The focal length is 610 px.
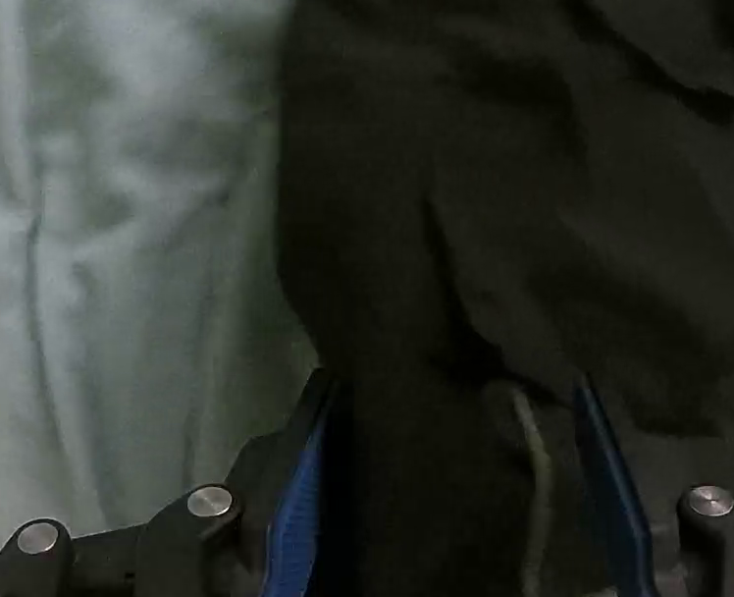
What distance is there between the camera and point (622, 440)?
88 millimetres

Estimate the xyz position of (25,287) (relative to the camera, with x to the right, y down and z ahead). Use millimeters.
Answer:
(-93, 0, 146)

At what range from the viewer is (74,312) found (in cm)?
15.0

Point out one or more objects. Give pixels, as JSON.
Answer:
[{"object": "large black jacket", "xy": [608, 67]}]

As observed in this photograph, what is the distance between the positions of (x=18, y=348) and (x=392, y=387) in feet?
0.331

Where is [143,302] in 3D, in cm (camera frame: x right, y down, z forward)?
(-6.1, 0.2, 15.7)

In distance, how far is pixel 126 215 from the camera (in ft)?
0.512

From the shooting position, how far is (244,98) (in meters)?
0.168

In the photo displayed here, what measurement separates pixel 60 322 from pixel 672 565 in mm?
148

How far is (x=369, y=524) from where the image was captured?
0.128 metres

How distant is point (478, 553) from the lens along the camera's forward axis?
0.422 ft

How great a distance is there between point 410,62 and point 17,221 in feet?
0.377

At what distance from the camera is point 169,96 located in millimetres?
161

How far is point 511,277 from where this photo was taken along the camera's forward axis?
14.0 cm

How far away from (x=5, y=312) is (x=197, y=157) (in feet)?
0.229

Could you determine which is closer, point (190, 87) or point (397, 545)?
point (397, 545)
